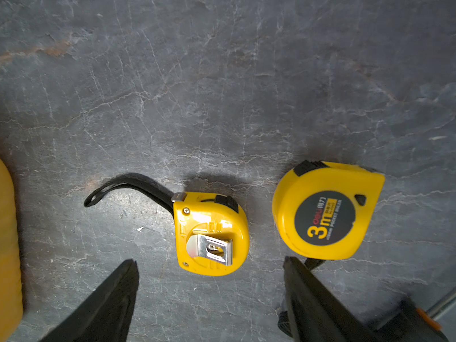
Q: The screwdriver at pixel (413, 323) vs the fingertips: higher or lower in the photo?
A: lower
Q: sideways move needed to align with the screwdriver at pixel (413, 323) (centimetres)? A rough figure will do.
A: 15 centimetres right
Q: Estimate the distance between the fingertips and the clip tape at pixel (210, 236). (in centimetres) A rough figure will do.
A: 4 centimetres
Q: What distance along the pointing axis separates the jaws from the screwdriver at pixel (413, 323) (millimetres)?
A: 15 millimetres
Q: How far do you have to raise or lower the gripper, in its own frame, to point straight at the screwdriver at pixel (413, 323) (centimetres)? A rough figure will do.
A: 7 centimetres down
